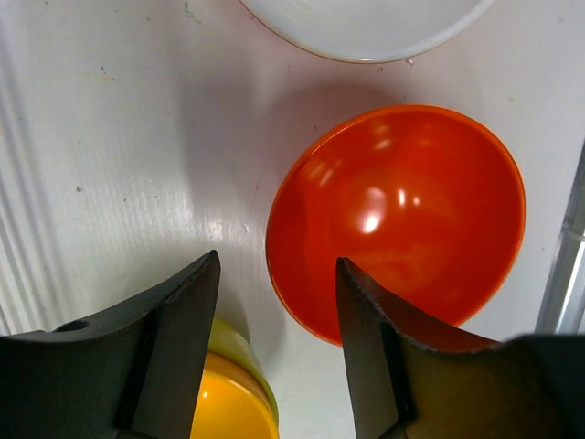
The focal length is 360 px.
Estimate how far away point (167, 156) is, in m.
0.183
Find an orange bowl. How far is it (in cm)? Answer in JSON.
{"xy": [411, 191], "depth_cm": 17.9}
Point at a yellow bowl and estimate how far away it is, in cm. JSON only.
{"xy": [232, 409], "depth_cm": 17.3}
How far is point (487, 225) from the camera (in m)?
0.167
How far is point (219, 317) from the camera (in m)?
0.220
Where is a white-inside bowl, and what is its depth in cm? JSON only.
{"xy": [356, 31], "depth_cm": 13.1}
